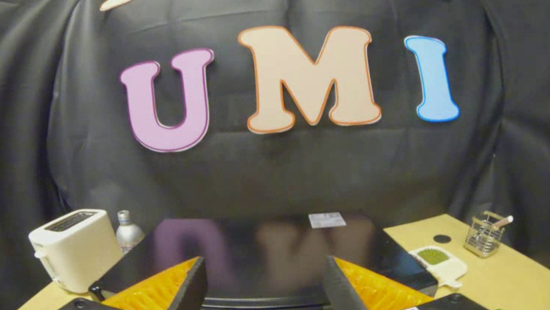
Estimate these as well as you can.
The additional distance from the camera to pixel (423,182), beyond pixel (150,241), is 36.2 cm.
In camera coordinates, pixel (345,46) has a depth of 57.3 cm.
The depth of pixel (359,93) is 59.1 cm.
